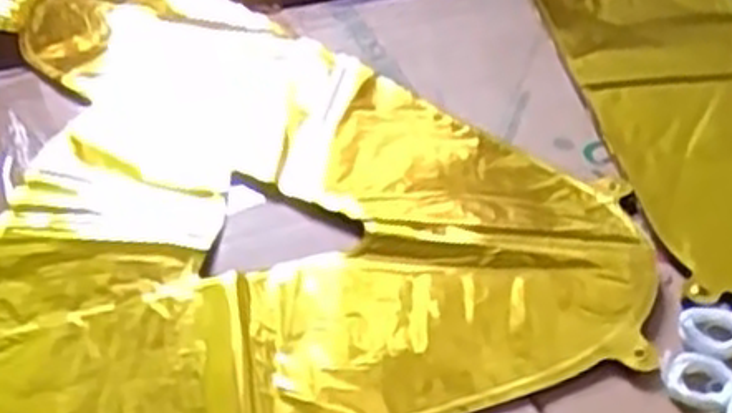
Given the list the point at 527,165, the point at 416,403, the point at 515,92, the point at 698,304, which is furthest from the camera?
the point at 515,92

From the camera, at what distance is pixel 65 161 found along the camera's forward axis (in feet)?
1.794

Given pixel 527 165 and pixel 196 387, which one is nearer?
pixel 196 387

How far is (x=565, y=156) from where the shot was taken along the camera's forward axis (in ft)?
1.896

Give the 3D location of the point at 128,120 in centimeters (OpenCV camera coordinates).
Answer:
(-12.3, -4.4, 59.4)

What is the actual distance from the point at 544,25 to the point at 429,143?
5.35 inches

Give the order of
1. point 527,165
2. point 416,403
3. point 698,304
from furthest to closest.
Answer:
1. point 527,165
2. point 698,304
3. point 416,403

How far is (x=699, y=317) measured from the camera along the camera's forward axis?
474 mm

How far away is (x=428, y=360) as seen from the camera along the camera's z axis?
1.489 feet

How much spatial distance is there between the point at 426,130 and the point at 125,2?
203mm

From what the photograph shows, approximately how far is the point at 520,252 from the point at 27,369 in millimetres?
215

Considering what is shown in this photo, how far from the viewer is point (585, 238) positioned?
0.511 m

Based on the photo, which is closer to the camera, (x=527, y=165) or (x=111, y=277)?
(x=111, y=277)

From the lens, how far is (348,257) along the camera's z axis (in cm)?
49.8

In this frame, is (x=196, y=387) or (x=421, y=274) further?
(x=421, y=274)

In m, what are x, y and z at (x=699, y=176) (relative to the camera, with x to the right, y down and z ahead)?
(0.164, -0.015, 0.548)

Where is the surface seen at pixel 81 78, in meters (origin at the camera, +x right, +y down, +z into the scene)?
(-0.150, -0.067, 0.609)

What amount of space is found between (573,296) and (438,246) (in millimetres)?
64

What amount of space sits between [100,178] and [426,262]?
160mm

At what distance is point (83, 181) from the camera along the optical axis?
53.4cm

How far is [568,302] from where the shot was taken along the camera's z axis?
0.483 m

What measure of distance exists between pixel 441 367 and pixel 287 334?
0.213 feet

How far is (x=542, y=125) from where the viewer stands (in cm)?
59.4
